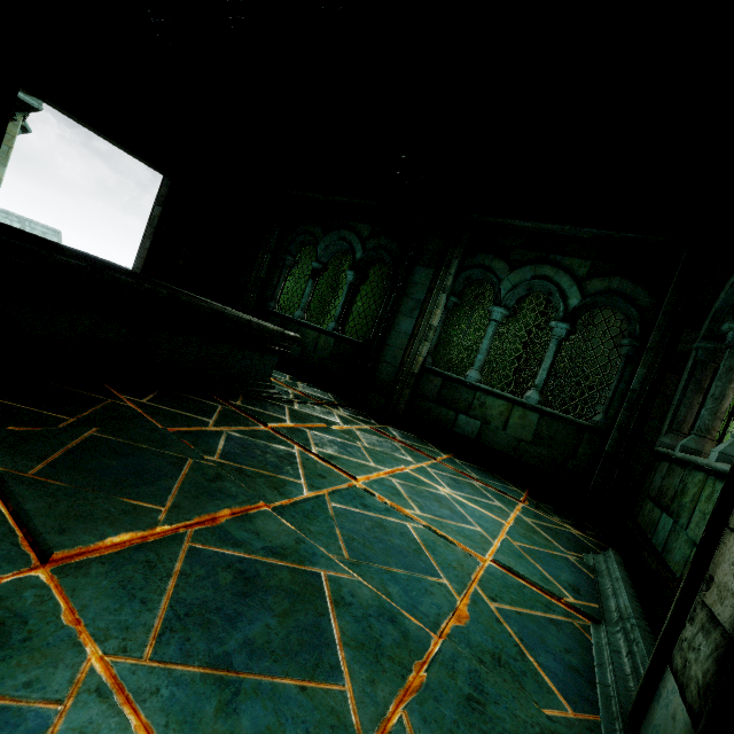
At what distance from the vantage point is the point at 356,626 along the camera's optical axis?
152 cm

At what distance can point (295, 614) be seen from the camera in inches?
57.9

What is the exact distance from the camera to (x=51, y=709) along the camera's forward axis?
2.94 feet

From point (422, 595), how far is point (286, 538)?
2.57 feet

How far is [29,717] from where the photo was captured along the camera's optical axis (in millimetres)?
868

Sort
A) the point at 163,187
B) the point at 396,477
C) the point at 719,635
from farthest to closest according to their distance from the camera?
the point at 163,187
the point at 396,477
the point at 719,635

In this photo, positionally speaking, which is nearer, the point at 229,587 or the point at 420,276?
the point at 229,587

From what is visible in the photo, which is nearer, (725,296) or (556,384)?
(725,296)

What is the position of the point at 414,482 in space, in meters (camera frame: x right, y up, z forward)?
(0.48, -1.17, 3.73)

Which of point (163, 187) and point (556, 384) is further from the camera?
point (556, 384)

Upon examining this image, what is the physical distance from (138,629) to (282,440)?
91.7 inches

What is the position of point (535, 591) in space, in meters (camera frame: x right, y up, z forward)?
(1.09, -1.46, 2.39)

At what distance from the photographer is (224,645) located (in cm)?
123

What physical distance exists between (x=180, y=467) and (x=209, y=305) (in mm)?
2218

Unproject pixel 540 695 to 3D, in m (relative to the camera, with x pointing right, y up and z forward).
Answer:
(0.72, -1.36, 1.52)

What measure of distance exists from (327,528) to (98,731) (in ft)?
4.72

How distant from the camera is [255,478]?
8.24 feet

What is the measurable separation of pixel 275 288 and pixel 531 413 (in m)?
5.88

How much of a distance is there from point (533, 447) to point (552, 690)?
416 centimetres

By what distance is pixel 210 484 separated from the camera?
2.15m

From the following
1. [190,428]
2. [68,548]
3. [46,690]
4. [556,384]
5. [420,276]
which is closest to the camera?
[46,690]

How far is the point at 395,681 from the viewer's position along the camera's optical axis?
1330mm

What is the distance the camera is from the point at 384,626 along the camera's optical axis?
158cm
